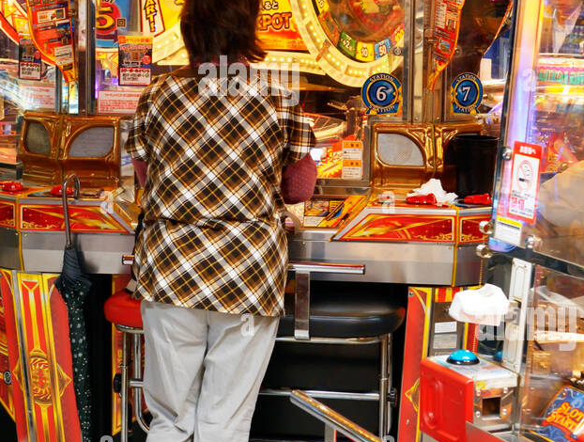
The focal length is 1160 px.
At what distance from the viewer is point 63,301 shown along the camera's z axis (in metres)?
3.47

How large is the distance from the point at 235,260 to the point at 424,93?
3.91ft

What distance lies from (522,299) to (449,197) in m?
0.96

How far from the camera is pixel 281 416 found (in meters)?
3.61

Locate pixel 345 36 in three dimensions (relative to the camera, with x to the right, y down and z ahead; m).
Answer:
(0.18, -0.63, 3.93)

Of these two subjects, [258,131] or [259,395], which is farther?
[259,395]

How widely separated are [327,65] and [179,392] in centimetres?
137

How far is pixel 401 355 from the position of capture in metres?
3.62

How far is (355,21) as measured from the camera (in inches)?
154

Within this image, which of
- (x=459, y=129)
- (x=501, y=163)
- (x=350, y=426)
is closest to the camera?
(x=350, y=426)

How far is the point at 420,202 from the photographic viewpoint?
3.45 metres

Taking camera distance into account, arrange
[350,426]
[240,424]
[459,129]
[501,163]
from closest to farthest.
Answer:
[350,426], [501,163], [240,424], [459,129]

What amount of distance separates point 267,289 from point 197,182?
33cm

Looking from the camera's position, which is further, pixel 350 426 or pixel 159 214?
pixel 159 214

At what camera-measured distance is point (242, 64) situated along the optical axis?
3.00m

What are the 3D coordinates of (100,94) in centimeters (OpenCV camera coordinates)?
(-66, -44, 398)

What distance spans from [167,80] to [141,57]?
103cm

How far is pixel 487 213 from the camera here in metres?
3.39

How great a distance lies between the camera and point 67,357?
11.5 feet

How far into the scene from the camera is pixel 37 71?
13.2 feet

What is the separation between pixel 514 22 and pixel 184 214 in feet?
3.18

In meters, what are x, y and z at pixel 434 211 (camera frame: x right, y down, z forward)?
(0.41, -0.03, 3.37)
